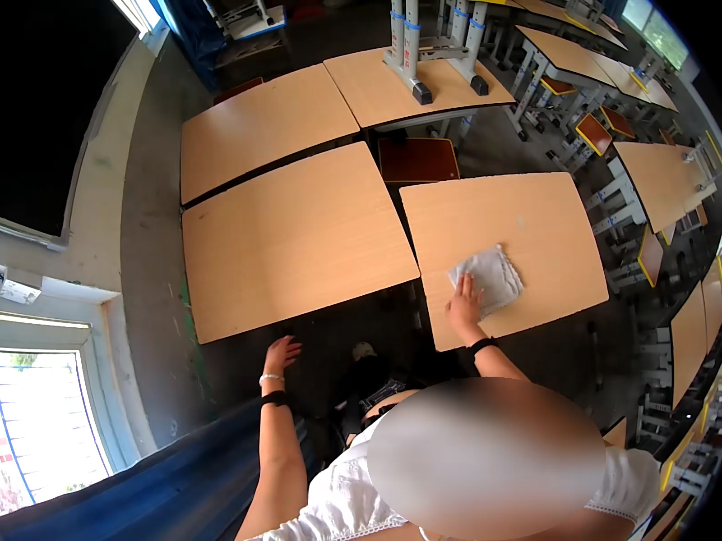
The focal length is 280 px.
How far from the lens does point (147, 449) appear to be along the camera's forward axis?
373 mm

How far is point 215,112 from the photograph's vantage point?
2.833 ft

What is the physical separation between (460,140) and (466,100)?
516 mm

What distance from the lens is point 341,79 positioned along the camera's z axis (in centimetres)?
86.0

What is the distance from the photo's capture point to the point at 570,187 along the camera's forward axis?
70.5cm

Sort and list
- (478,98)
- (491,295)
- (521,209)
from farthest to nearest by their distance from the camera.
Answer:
(478,98), (521,209), (491,295)

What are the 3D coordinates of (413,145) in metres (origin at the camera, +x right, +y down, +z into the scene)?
(0.232, -0.541, 1.105)

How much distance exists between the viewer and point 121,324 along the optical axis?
1.420ft

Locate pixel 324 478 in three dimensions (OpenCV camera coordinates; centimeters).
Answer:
(-3.3, 21.0, 22.1)

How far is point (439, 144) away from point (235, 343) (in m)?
1.276

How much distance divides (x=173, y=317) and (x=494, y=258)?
87.8 cm

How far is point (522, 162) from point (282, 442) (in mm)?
1980

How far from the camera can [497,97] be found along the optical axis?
0.798 m

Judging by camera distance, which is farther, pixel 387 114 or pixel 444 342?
pixel 387 114

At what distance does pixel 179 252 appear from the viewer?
73.8 cm

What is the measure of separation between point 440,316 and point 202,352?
2.207 ft

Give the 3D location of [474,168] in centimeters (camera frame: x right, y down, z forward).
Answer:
(74.9, -66.6, 162.2)

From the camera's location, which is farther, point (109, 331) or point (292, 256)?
point (292, 256)

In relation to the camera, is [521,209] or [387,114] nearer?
[521,209]

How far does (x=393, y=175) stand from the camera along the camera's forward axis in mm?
1063

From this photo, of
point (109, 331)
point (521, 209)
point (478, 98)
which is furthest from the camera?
point (478, 98)

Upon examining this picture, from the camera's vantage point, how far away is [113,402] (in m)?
0.365

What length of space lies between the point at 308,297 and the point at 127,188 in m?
0.594
